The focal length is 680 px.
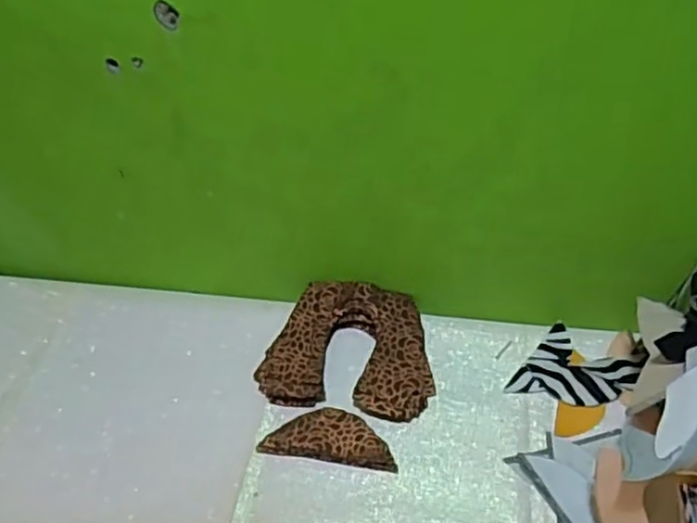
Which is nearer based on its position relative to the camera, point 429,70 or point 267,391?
point 429,70

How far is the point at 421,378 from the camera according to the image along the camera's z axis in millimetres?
671

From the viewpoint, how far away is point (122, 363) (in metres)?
0.741

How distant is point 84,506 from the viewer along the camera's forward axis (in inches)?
24.88

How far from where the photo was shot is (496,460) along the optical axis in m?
0.629

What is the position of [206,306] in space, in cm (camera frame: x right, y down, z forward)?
(-16.4, 5.2, 79.2)

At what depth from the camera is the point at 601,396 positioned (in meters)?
0.660

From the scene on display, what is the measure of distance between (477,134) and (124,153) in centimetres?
33.2

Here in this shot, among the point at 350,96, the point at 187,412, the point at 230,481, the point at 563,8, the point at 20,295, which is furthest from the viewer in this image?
the point at 20,295

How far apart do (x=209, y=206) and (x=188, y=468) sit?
25.3cm

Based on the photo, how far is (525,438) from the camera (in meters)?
0.641

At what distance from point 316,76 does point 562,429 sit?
39.5 cm

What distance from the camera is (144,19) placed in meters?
0.544

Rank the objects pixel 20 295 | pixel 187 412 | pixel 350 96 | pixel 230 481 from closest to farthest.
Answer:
pixel 350 96 < pixel 230 481 < pixel 187 412 < pixel 20 295

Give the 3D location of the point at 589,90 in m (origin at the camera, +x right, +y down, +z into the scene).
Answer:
(0.192, -0.136, 0.542)

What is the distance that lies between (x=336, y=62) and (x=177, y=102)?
0.489ft

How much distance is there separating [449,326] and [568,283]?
0.134m

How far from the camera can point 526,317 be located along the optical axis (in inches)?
28.84

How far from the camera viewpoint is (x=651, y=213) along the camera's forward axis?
60.7cm

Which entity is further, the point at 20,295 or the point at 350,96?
the point at 20,295

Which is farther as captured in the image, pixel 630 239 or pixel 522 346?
pixel 522 346

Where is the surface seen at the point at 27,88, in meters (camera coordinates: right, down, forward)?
(-0.286, -0.154, 0.620)

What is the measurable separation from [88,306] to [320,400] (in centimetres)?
30.0
